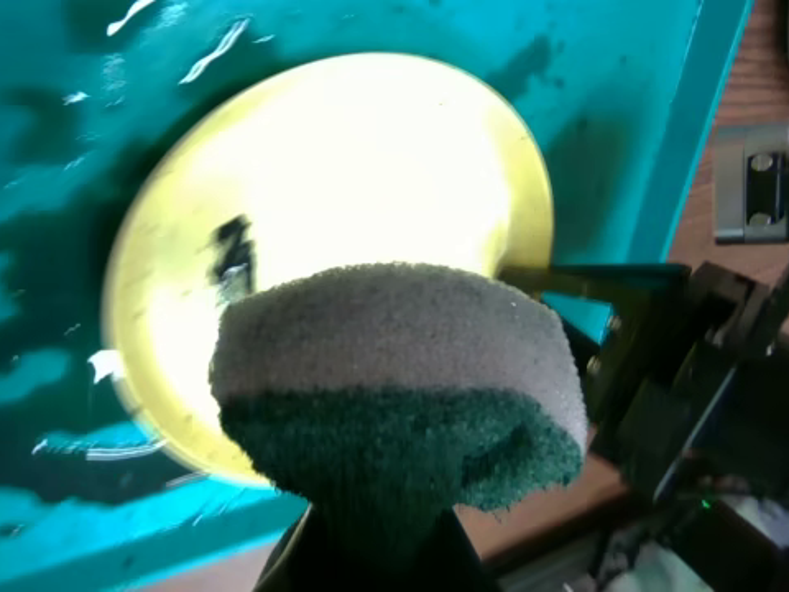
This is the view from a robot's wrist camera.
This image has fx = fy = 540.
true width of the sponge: 47 mm
